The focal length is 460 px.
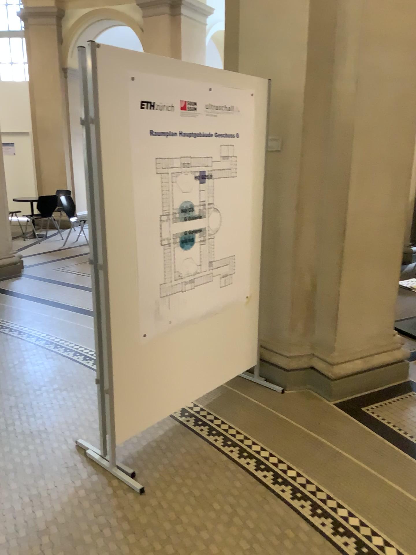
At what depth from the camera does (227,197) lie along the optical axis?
2574 mm

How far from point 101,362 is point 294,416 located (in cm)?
127

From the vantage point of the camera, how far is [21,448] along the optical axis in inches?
96.7

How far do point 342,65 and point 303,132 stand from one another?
41cm

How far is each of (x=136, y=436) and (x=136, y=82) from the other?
1.76 metres

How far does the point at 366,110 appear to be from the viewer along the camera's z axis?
2.65 metres

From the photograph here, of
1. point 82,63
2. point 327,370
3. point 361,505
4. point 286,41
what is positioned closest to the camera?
point 82,63

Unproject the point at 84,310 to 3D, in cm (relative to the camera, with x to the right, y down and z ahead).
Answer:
(-123, 34, 456)

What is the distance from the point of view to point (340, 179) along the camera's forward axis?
2.76 meters

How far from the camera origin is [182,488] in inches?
85.1

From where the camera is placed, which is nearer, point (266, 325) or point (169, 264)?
point (169, 264)

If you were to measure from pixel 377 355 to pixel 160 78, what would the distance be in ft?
7.41

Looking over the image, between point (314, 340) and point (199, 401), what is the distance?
866mm

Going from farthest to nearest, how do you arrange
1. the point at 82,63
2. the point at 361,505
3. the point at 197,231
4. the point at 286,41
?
the point at 286,41 → the point at 197,231 → the point at 361,505 → the point at 82,63

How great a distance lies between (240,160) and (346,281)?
101 centimetres

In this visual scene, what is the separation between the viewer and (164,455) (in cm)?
239

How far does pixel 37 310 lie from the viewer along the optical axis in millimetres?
4625

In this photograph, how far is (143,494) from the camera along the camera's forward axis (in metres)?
2.12

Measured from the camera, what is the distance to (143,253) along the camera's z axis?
85.4 inches

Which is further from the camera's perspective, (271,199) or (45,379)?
(45,379)

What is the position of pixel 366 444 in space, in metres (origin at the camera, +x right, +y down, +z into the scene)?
(0.86, 0.92, 2.50)

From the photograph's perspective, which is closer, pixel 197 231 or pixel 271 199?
pixel 197 231

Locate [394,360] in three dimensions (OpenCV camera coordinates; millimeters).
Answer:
(1290, 584, 3201)
